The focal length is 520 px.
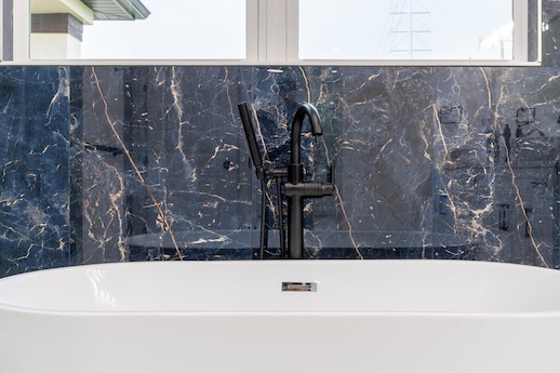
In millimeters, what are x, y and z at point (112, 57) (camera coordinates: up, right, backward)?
(484, -628, -1982)

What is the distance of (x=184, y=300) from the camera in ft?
5.62

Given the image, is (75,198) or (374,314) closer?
(374,314)

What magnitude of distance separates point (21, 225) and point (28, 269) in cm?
16

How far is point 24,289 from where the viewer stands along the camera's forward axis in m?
1.47

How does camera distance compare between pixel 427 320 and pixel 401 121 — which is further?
pixel 401 121

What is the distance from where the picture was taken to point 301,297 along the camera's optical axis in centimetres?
169

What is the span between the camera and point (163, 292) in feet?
5.62

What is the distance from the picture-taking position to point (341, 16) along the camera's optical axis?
6.47 feet

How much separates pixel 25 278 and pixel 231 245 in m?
0.66

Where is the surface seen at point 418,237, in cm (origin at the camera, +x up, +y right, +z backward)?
(-18, 49, -181)

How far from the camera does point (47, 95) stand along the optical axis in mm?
1866

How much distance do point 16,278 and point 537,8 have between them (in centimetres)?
195

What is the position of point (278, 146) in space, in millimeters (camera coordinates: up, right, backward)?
(143, -5, -1848)

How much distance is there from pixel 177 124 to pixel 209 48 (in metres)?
0.35

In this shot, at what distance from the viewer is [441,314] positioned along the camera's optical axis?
3.20ft

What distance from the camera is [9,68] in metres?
1.87

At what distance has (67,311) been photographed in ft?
3.37

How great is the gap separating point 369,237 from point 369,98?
1.62 feet

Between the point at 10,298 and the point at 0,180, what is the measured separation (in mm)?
644
